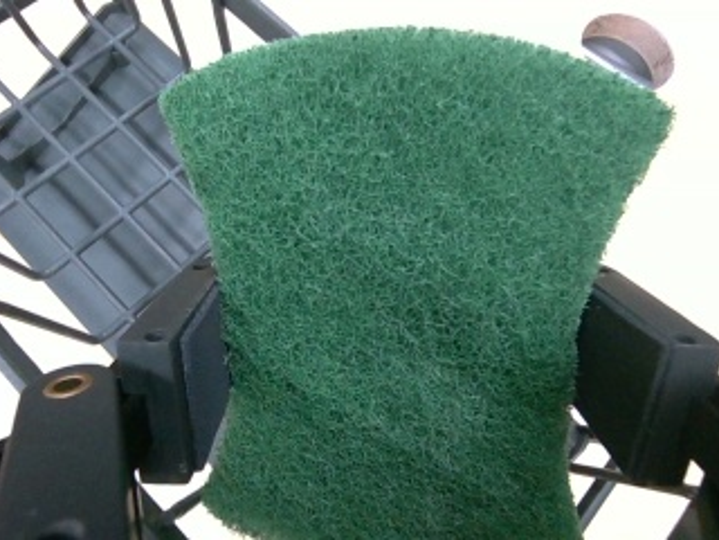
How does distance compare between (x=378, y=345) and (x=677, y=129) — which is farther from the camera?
(x=677, y=129)

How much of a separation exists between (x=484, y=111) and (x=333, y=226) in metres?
0.027

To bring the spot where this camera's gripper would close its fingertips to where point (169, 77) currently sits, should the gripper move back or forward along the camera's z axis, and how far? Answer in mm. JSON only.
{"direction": "forward", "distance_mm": 71}

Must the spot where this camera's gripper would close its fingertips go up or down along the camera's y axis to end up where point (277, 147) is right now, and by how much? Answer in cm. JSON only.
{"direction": "up", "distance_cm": 2.5}

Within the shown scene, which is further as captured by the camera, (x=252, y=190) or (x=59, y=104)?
(x=59, y=104)

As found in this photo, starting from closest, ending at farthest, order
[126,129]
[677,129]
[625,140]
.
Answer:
[625,140] → [126,129] → [677,129]

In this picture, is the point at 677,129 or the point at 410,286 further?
the point at 677,129

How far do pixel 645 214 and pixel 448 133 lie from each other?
19.6 centimetres

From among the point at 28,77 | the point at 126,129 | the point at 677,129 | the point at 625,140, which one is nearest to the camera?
the point at 625,140

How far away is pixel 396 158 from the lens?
71 mm

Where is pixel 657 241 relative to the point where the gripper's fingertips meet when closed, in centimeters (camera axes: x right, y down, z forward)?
(12.8, -1.9, 11.0)

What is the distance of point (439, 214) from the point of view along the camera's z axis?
0.072 meters

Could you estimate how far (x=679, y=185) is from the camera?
0.232 metres

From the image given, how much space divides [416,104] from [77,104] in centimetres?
16.2

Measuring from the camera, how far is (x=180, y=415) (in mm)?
68

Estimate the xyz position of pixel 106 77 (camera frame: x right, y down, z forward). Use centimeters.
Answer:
(-9.5, -7.2, 18.1)

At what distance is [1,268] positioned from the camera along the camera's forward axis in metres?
0.190

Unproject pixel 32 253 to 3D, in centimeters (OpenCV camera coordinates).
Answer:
(-12.4, -0.6, 18.3)

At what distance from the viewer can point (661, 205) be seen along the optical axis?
228mm

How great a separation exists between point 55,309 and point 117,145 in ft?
0.225

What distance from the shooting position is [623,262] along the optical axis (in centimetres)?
21.7

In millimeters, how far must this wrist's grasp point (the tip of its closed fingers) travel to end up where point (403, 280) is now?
40

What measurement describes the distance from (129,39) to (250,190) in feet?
0.489

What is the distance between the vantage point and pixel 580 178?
70 millimetres

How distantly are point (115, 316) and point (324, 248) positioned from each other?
0.130 meters

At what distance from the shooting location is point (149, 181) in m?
0.177

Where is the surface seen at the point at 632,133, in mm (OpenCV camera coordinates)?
(39, -19, 69)
